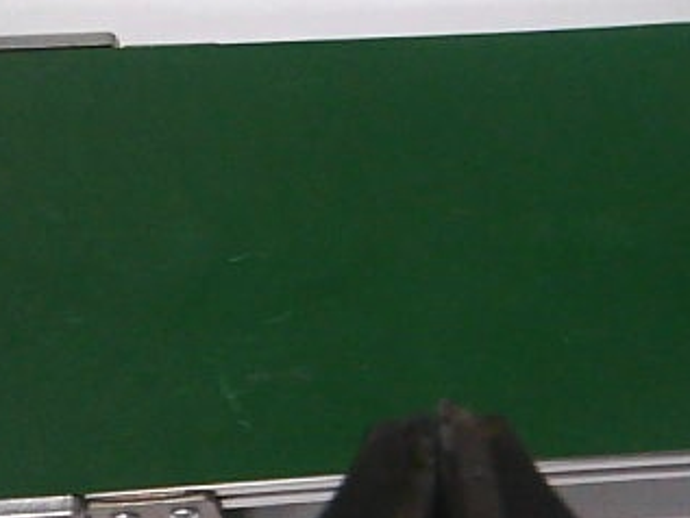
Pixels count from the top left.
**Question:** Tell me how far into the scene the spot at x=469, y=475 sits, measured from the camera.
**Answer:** The distance between the lens and the spot at x=469, y=475 is 98 millimeters.

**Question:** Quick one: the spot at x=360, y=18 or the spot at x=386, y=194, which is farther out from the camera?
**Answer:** Between the spot at x=386, y=194 and the spot at x=360, y=18, the greater distance from the camera belongs to the spot at x=360, y=18.

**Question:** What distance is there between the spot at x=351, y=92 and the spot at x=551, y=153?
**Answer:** A string stretched from the spot at x=351, y=92 to the spot at x=551, y=153 would measure 68 millimeters.

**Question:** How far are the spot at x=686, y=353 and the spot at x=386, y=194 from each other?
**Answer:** A string stretched from the spot at x=686, y=353 to the spot at x=386, y=194 would measure 101 millimeters.

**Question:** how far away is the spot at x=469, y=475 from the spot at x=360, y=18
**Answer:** The distance of the spot at x=360, y=18 from the spot at x=469, y=475 is about 370 millimeters.

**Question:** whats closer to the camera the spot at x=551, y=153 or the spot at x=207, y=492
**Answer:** Of the spot at x=551, y=153 and the spot at x=207, y=492, the camera is closer to the spot at x=207, y=492.

